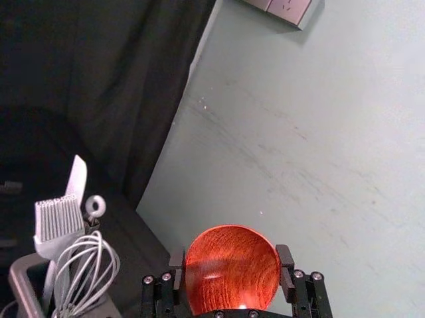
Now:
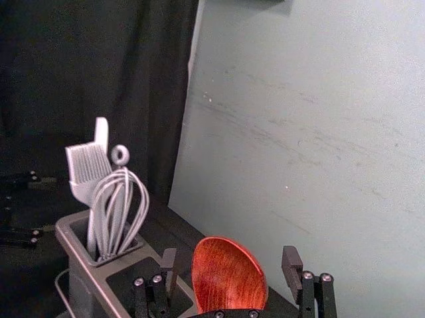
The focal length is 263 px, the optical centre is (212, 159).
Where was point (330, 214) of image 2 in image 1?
[296, 248]
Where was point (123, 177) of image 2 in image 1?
[96, 247]
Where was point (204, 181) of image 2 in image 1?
[182, 185]
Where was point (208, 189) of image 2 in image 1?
[185, 194]
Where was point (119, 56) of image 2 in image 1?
[120, 42]
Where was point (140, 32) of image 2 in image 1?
[147, 22]
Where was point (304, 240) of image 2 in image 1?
hidden
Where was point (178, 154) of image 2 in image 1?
[162, 151]
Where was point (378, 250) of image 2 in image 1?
[332, 293]
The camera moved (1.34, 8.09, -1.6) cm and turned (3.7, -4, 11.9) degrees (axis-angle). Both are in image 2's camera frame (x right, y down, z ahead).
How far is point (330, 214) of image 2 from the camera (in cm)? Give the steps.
In image 1: (296, 248)
Lens distortion: small
Corrected for the turn = (296, 248) rotated by (-3.7, 4, -11.9) degrees = (338, 248)
Parallax in y = 248 - 214 = 34 px
Pixels from centre = 248 - 159 = 89 px
Depth = (focal length * move down - pixels from centre * move ahead) / parallax = (263 * 8.09 - 89 * (-1.6)) / 34 = (2127.67 - (-142.4)) / 34 = 2270.07 / 34 = 66.8 cm
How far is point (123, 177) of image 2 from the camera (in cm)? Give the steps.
In image 1: (96, 247)
Lens distortion: small
Corrected for the turn = (96, 247) rotated by (-3.7, 4, -11.9) degrees = (137, 284)
Parallax in y = 284 - 177 = 107 px
Pixels from centre = 284 - 159 = 125 px
Depth = (focal length * move down - pixels from centre * move ahead) / parallax = (263 * 8.09 - 125 * (-1.6)) / 107 = (2127.67 - (-200)) / 107 = 2327.67 / 107 = 21.8 cm
